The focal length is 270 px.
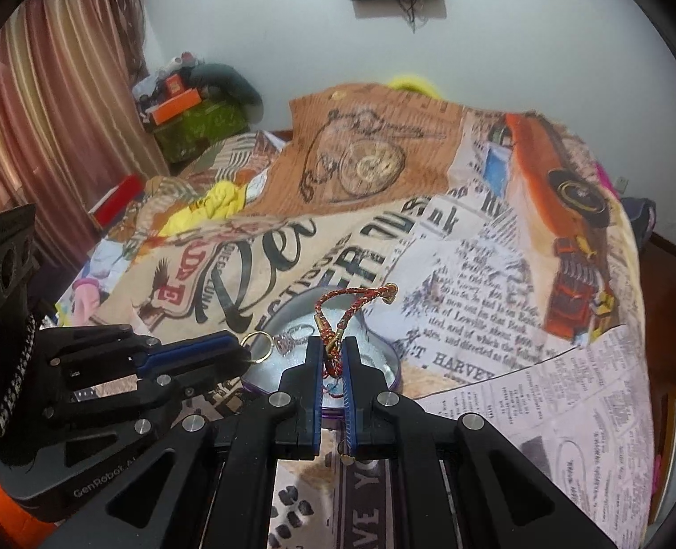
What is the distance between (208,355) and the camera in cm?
11.6

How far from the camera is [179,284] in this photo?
0.279 metres

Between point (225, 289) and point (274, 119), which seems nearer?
point (225, 289)

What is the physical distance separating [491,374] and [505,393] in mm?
18

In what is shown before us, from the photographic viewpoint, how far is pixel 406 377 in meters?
0.179

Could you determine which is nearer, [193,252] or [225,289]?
[225,289]

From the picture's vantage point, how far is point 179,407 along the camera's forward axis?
94 mm

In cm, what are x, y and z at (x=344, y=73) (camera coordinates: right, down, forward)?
(4.5, -99.8, 110.2)

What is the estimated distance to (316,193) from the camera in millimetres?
493

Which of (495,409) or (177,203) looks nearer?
(495,409)

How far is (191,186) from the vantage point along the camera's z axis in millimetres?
840

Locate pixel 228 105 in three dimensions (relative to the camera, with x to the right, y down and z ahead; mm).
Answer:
(-640, -1008, 1315)

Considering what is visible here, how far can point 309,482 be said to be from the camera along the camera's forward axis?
131 millimetres

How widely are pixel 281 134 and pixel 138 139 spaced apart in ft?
3.855

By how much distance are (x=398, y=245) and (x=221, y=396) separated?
0.200 meters

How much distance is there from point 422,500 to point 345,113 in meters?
0.592

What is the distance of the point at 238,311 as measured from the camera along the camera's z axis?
0.848 feet
